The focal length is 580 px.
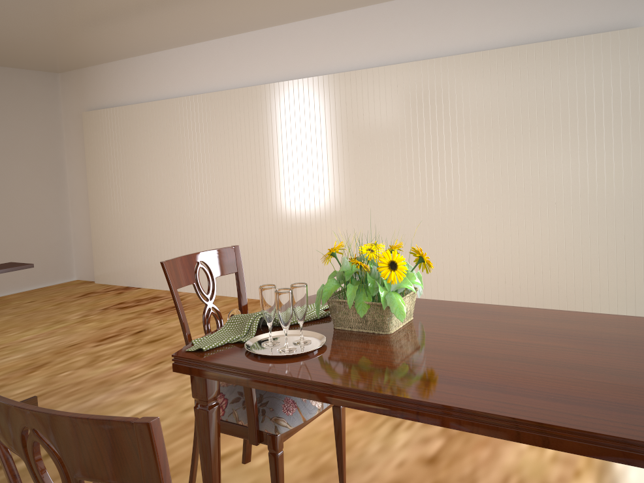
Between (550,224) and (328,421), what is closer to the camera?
(328,421)

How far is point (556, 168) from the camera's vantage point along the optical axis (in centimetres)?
385

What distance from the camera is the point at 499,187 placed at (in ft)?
13.4

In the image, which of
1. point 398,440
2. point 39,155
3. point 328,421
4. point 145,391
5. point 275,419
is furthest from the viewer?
point 39,155

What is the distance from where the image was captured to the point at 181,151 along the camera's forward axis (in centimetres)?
566

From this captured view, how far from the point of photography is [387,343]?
142 cm

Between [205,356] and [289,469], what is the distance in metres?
1.18

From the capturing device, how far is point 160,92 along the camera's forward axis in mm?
5809

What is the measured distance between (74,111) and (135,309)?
2.76 m

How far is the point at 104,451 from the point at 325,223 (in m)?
4.26

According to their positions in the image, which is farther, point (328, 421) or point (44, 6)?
point (44, 6)

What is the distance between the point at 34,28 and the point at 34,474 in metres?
4.81

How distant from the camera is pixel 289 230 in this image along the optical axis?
5093mm

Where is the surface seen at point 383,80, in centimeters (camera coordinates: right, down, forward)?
(48, -125, 442)

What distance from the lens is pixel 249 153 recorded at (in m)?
5.22

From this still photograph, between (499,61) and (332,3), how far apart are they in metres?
1.36

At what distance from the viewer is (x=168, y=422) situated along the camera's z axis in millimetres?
2869

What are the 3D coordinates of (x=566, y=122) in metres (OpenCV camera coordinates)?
(1.62, -0.79, 3.77)

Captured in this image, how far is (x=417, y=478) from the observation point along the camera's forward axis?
227 cm

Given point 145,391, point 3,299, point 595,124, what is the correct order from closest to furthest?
point 145,391 → point 595,124 → point 3,299

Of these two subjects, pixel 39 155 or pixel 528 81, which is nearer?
pixel 528 81

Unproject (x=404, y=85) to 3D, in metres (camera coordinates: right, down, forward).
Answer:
(0.63, -1.19, 4.33)

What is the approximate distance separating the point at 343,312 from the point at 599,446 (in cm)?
76
